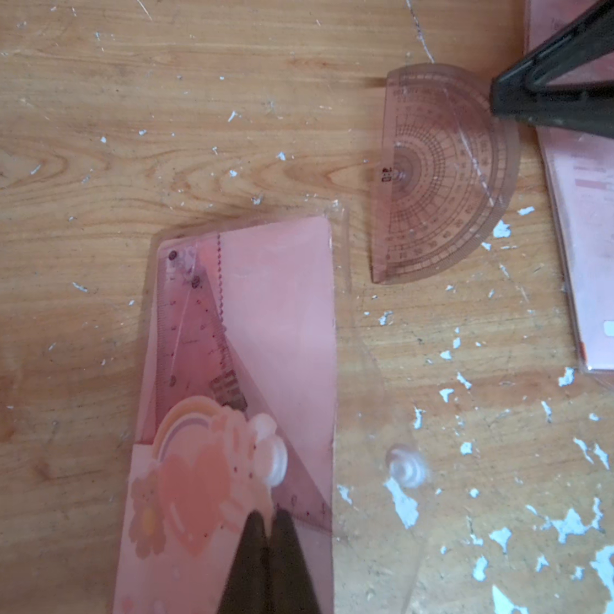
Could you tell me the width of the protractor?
7.7cm
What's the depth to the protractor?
19.8cm
